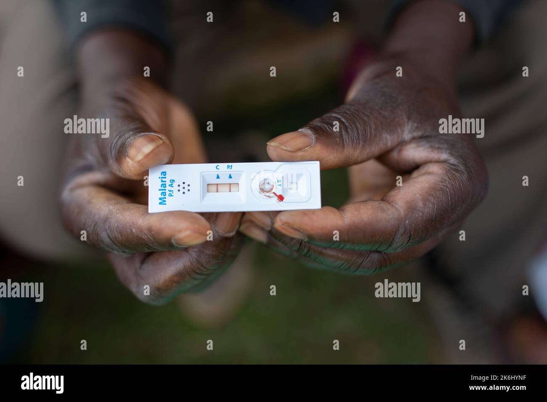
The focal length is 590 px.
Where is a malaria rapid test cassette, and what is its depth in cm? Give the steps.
Position in the image: (235, 187)
Edges: (148, 189), (319, 185)
Apparent size = √((319 − 148)² + (189 − 185)²) = 171 px
Actual size ≈ 7.0 cm
Distance = focal length × actual size ÷ apparent size = 590 × 7.0 ÷ 171 = 24.2 cm
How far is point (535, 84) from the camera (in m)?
0.34
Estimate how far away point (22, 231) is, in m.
0.36
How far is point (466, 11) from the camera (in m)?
0.31
